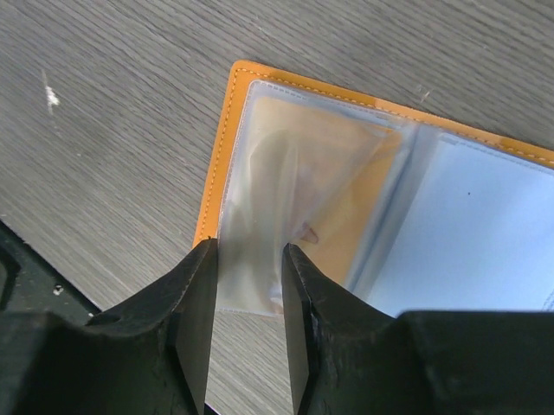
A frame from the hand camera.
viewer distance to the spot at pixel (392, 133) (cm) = 13.8
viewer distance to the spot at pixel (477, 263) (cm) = 13.8
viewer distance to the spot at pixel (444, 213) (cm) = 13.7
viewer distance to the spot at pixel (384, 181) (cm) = 14.2
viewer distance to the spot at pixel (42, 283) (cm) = 23.5
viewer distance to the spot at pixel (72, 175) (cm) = 20.4
